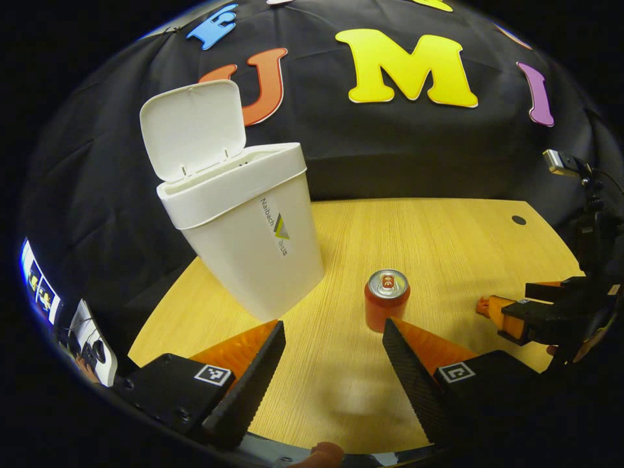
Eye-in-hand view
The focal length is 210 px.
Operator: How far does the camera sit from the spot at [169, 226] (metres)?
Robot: approx. 0.711 m
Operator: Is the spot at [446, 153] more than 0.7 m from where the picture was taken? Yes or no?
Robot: no
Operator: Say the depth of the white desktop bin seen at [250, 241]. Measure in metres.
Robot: approx. 0.258 m
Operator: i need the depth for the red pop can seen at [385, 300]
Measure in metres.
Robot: approx. 0.234 m
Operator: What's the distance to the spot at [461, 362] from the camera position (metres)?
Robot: approx. 0.058 m
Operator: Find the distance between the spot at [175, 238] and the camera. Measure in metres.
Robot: approx. 0.742 m
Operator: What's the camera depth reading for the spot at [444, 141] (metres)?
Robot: approx. 0.411 m
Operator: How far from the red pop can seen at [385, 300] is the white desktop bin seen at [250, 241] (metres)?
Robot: approx. 0.190 m
